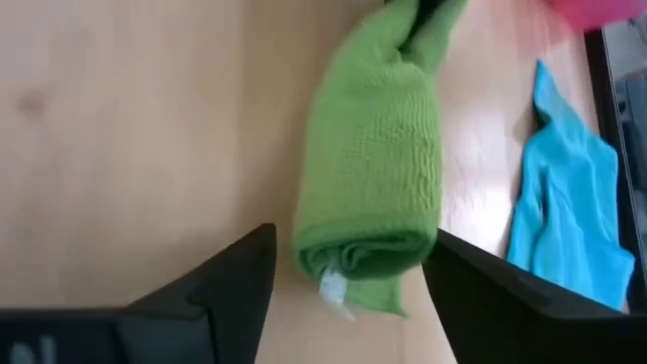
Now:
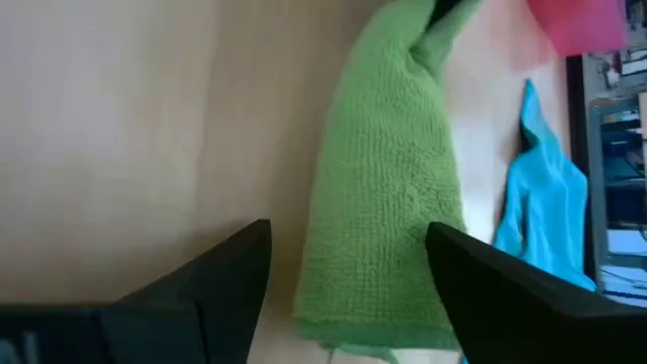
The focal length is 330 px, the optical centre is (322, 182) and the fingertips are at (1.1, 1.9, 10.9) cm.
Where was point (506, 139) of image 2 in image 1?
[520, 119]
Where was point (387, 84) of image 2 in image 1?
[370, 84]
